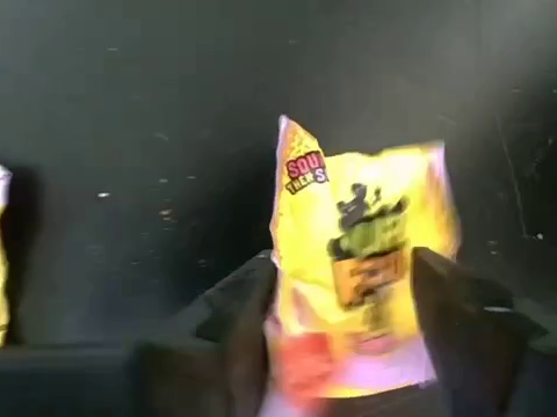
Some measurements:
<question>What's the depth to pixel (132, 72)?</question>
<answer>Roughly 110 mm from the viewpoint.</answer>
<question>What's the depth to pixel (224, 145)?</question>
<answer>Roughly 114 mm from the viewpoint.</answer>
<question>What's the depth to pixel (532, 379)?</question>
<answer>Roughly 54 mm from the viewpoint.</answer>
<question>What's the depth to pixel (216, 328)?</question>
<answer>Roughly 64 mm from the viewpoint.</answer>
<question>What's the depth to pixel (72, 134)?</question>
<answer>Roughly 111 mm from the viewpoint.</answer>
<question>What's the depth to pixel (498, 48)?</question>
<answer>Roughly 115 mm from the viewpoint.</answer>
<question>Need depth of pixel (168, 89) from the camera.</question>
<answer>About 111 mm from the camera.</answer>
